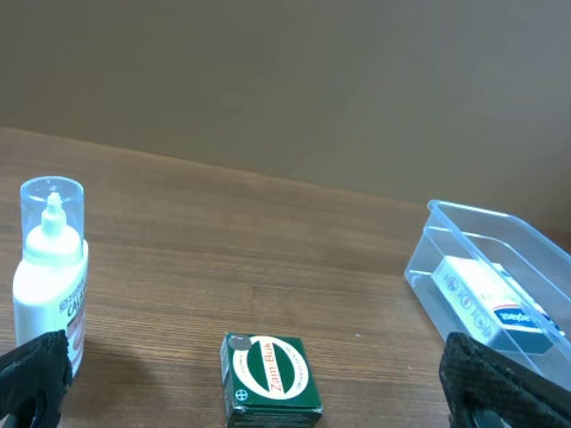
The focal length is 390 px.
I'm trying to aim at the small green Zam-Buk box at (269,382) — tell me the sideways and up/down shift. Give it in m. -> Adjust 0.008 metres to the right and 0.143 metres down.
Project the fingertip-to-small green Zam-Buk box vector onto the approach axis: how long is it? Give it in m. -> 0.112 metres or so.
